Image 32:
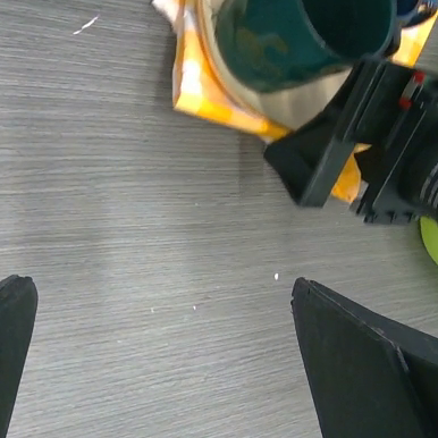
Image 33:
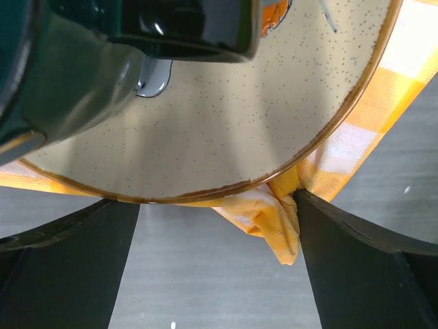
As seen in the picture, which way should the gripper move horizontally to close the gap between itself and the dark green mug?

left

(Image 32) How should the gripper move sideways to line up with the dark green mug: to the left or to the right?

right

